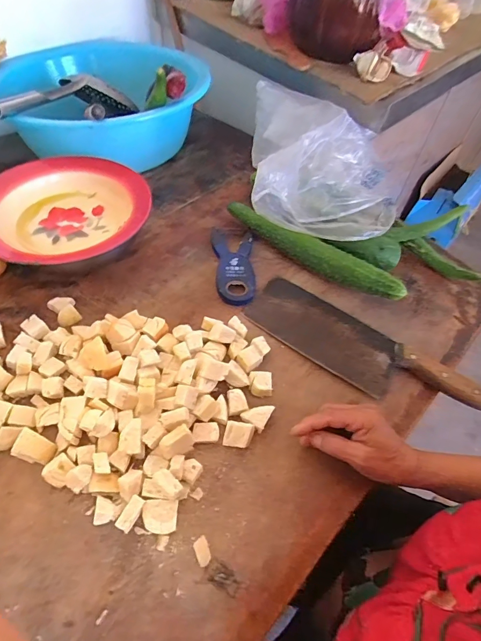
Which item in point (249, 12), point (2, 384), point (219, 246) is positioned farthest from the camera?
point (249, 12)

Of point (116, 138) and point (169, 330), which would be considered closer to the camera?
point (169, 330)

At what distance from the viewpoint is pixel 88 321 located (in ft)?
1.69

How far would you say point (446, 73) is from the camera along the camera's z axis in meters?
0.75

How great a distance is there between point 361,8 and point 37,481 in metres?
0.77

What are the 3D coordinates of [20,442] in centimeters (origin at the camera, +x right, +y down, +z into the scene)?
(-22.3, 12.3, 40.7)

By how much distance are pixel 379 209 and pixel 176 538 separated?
0.53 m

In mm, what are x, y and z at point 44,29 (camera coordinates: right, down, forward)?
(-545, -807, 1115)

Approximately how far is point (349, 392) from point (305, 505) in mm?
146

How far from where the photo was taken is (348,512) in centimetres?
42.5

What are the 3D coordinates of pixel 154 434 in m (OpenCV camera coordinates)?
(-0.090, 0.121, 0.424)

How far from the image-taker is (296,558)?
39.6 centimetres

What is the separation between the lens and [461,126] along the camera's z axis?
3.833 feet

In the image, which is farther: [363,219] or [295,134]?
[295,134]

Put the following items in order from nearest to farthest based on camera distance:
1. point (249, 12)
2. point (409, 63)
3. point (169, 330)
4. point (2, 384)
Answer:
point (2, 384), point (169, 330), point (409, 63), point (249, 12)

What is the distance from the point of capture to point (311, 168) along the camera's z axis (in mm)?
614

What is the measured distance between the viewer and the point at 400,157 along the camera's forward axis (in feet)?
3.34

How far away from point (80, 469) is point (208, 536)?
144 millimetres

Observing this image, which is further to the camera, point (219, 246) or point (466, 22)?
point (466, 22)

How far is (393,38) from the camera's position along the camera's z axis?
64.6 centimetres

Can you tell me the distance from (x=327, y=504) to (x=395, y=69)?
0.68 metres

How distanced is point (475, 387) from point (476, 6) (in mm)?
854

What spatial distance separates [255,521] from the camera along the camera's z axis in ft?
1.35
